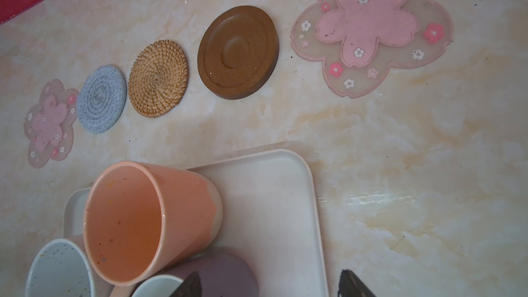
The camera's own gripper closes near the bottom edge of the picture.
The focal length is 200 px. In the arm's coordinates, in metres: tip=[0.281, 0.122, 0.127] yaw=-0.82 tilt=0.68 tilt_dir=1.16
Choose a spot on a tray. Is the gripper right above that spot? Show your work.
Tray: pixel (270, 230)
Where the gripper would land: (302, 244)
Offset right in the picture ≈ -0.034 m
Offset up in the picture ≈ 0.012 m
Picture right, in the arm's axes = (cos(yaw), sin(yaw)) = (cos(-0.82), sin(-0.82)) = (0.682, -0.731)
Picture up, in the arm's axes = (-sin(yaw), cos(yaw)) = (0.731, 0.682)
Move = offset right × picture right + offset up × picture up = -0.034 × (0.682, -0.731) + 0.012 × (0.731, 0.682) = (-0.014, 0.033) m
Target = tip + move = (0.281, 0.122) + (-0.014, 0.033) = (0.267, 0.155) m
Length of the move = √((-0.014)² + 0.033²) = 0.036 m
Lined up (within 0.02 m)? 0.036 ≥ 0.02, so no
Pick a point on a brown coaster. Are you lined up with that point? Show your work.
Brown coaster: pixel (238, 49)
Where the gripper would land: (302, 244)
Offset right in the picture ≈ -0.074 m
Offset up in the picture ≈ 0.214 m
Picture right, in the arm's axes = (cos(yaw), sin(yaw)) = (cos(-0.82), sin(-0.82)) = (0.682, -0.731)
Picture up, in the arm's axes = (-sin(yaw), cos(yaw)) = (0.731, 0.682)
Move = offset right × picture right + offset up × picture up = -0.074 × (0.682, -0.731) + 0.214 × (0.731, 0.682) = (0.106, 0.200) m
Target = tip + move = (0.281, 0.122) + (0.106, 0.200) = (0.387, 0.322) m
Length of the move = √(0.106² + 0.200²) = 0.226 m
Lined up (within 0.02 m)? 0.226 ≥ 0.02, so no
